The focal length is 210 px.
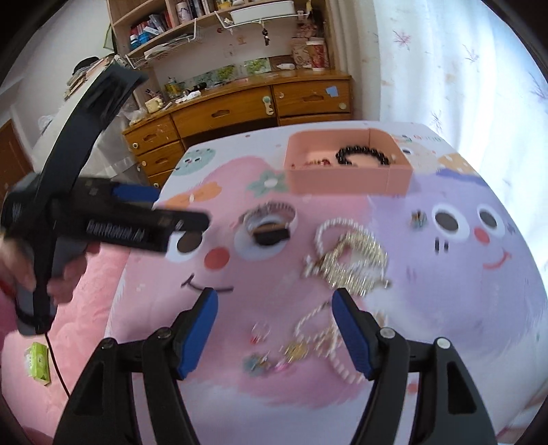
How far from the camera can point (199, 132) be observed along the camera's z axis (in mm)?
884

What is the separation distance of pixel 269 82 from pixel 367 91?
401mm

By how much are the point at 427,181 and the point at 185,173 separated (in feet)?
1.53

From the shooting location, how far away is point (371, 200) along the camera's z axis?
264mm

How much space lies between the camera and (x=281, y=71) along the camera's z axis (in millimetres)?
951

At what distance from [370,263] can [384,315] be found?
2.26 inches

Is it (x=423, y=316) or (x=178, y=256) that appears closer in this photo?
(x=423, y=316)

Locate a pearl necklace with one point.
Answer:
(328, 338)

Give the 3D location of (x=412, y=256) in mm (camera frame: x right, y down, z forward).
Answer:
(155, 23, 199)

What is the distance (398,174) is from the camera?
234mm

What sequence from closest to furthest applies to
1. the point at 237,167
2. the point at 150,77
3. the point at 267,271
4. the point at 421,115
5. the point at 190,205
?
the point at 267,271
the point at 190,205
the point at 237,167
the point at 421,115
the point at 150,77

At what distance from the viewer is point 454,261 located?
18.0cm

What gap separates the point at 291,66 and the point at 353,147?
102.7cm

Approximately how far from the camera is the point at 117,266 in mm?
464

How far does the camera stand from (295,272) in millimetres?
218

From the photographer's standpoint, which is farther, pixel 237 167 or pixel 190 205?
pixel 237 167

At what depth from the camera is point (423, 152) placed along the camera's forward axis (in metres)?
0.32

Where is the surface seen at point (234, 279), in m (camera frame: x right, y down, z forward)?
(-0.044, 0.049, 0.225)
